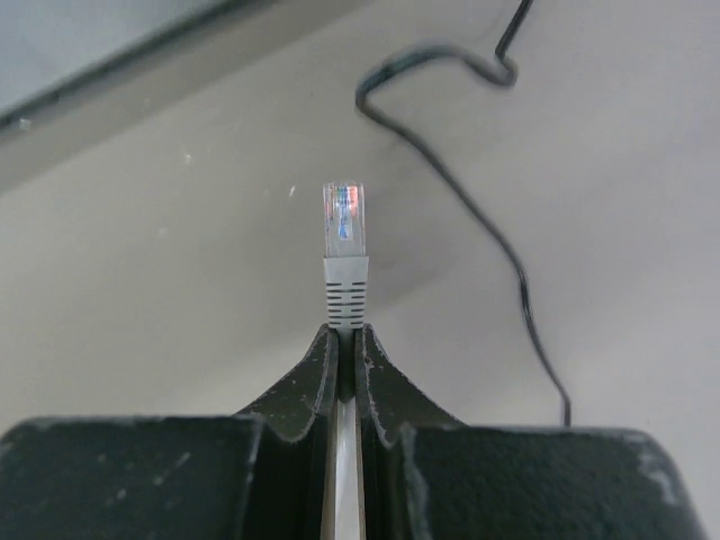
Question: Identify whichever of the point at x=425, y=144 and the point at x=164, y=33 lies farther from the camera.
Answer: the point at x=425, y=144

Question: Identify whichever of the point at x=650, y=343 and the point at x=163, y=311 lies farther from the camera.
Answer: the point at x=650, y=343

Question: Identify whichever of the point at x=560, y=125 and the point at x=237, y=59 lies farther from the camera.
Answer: the point at x=560, y=125

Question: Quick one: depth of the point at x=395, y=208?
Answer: roughly 6.4 in

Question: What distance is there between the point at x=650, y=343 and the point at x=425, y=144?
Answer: roughly 6.4 in

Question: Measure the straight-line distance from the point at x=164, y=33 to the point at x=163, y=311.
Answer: roughly 3.5 in

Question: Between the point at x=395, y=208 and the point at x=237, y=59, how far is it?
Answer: roughly 2.8 in

